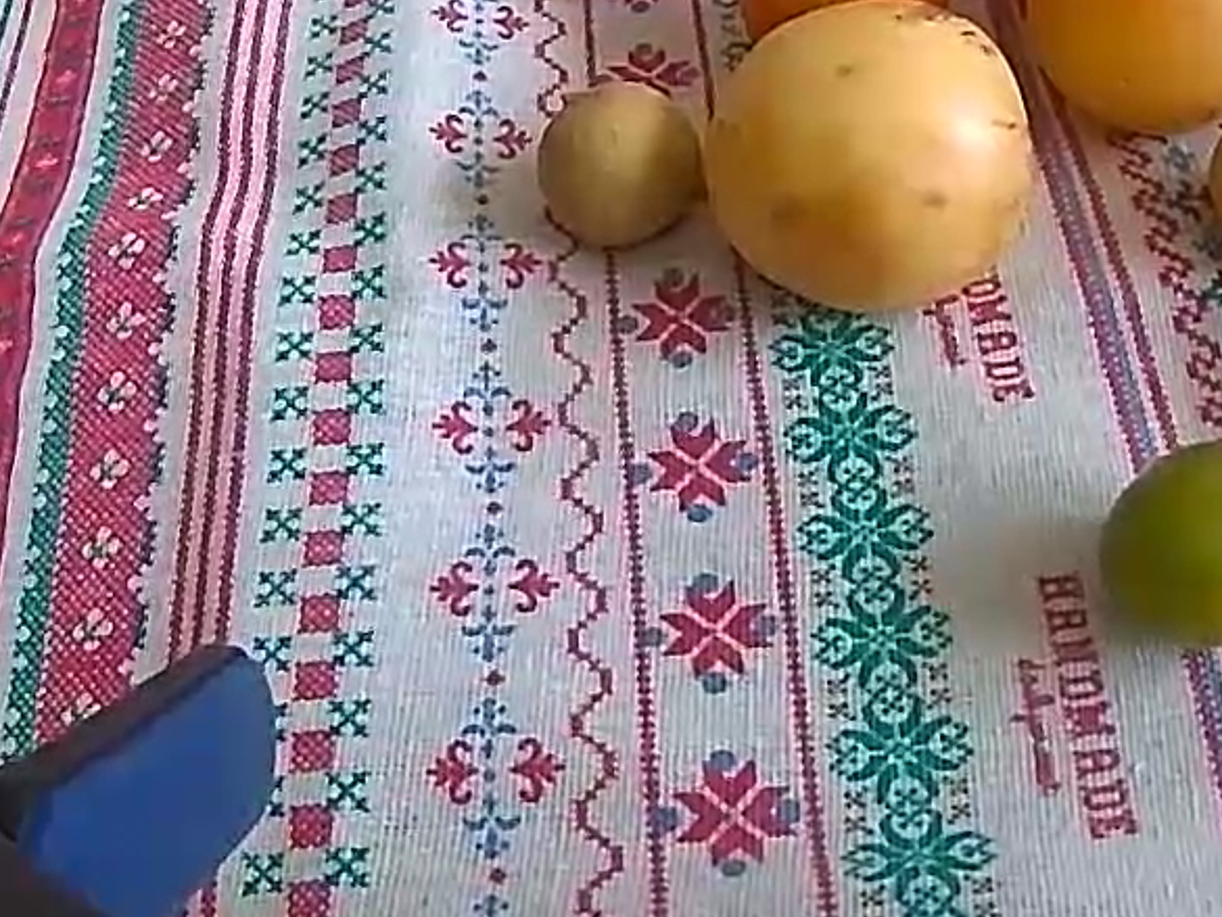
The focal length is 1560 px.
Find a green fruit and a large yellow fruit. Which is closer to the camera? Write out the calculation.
Green fruit: pixel (1208, 539), depth ≈ 19.8 cm
Large yellow fruit: pixel (872, 134), depth ≈ 22.9 cm
Compare the depths: 19.8 < 22.9
Closer to the camera: green fruit
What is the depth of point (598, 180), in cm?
24.9
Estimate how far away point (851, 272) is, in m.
0.235
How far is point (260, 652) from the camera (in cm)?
21.6
